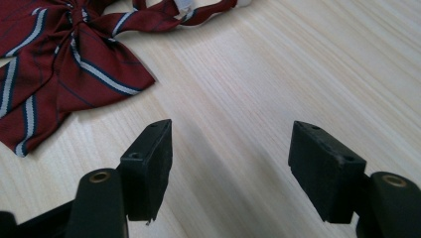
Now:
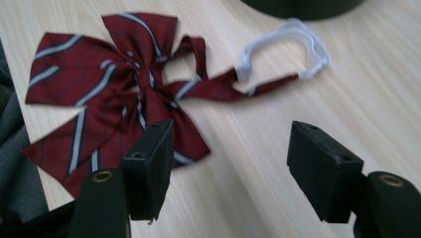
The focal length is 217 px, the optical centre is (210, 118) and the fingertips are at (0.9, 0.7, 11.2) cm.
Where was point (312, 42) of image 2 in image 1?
out of view
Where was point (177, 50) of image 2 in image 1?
out of view
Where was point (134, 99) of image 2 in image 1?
[67, 37]
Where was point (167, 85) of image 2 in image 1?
[102, 19]
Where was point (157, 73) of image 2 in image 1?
[91, 10]
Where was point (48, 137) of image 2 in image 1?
out of view
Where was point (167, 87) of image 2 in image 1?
[103, 22]
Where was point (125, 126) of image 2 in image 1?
[59, 64]
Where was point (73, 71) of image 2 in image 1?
[4, 24]
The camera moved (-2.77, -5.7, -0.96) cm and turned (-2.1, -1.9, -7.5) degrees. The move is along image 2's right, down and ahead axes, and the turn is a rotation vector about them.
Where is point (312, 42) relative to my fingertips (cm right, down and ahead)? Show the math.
In image 1: out of view, so can't triangulate
Estimated depth ≈ 17.7 cm
Right of the camera = (x - centre x) * depth / focal length = (312 - 210) * 17.7 / 217 = 8.3 cm
Down from the camera = (y - centre y) * depth / focal length = (42 - 118) * 17.7 / 217 = -6.2 cm
Offset = (right, down, depth) - fingertips = (8.3, -6.2, 17.7) - (0.9, 0.7, 11.2) = (7.4, -6.9, 6.5) cm
Between the fingers? no
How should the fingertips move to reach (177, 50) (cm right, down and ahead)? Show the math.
In image 1: out of view, so can't triangulate
Estimated depth ≈ 16.8 cm
Right of the camera = (x - centre x) * depth / focal length = (177 - 210) * 16.8 / 217 = -2.6 cm
Down from the camera = (y - centre y) * depth / focal length = (50 - 118) * 16.8 / 217 = -5.3 cm
Offset = (right, down, depth) - fingertips = (-2.6, -5.3, 16.8) - (0.9, 0.7, 11.2) = (-3.5, -6.0, 5.6) cm
Between the fingers? no
